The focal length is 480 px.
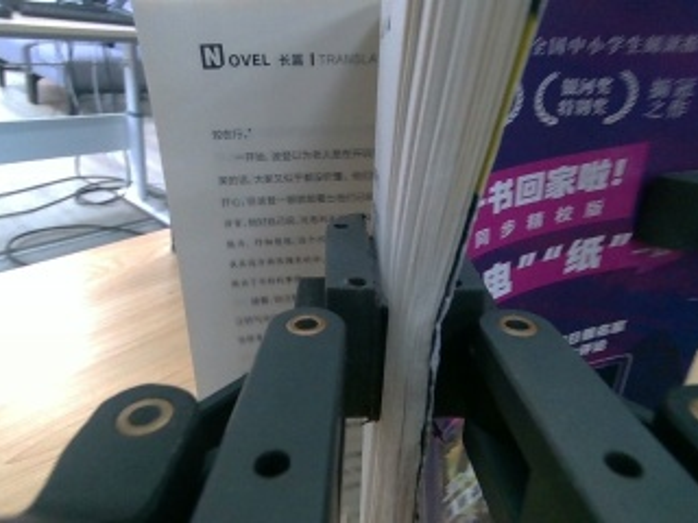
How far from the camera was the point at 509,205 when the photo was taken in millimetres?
147

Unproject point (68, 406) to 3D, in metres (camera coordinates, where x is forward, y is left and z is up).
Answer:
(0.297, 0.176, -0.091)

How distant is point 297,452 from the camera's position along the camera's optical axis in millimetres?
50

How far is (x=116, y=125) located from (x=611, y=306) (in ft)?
6.532

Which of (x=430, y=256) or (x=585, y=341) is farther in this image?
(x=585, y=341)

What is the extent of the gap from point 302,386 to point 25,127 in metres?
1.936

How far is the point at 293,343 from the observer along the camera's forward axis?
2.66 inches

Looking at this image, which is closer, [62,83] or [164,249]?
[164,249]

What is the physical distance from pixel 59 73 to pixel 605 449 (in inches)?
135.63

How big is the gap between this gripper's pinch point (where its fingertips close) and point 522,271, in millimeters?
70

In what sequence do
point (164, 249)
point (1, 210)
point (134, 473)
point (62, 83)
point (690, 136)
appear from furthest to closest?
point (62, 83) > point (1, 210) > point (164, 249) > point (690, 136) > point (134, 473)

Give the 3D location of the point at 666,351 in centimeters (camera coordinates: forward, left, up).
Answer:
(18.0, -12.3, -3.5)

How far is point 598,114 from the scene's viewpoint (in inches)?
5.61

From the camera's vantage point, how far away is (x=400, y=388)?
8.0 centimetres

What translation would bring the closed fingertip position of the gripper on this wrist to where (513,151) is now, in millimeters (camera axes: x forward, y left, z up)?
(34, -44, 28)

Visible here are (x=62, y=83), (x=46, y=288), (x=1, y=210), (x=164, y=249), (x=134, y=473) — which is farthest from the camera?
(x=62, y=83)

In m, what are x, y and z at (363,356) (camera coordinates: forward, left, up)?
(0.081, -0.002, -0.016)

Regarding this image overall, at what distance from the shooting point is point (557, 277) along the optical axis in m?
0.159

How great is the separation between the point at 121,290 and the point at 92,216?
1666 millimetres

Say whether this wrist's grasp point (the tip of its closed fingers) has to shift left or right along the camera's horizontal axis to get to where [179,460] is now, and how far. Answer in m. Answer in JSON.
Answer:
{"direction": "left", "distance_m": 0.025}

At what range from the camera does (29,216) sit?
5.865 feet

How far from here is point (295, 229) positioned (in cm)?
15.4

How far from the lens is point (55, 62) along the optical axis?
2786 millimetres

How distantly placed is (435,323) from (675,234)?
0.117 meters

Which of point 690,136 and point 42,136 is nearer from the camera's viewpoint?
point 690,136

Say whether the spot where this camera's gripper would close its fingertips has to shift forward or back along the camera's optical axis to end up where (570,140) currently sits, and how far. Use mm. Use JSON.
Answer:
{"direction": "forward", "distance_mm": 36}

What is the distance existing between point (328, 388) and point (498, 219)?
4.14 inches
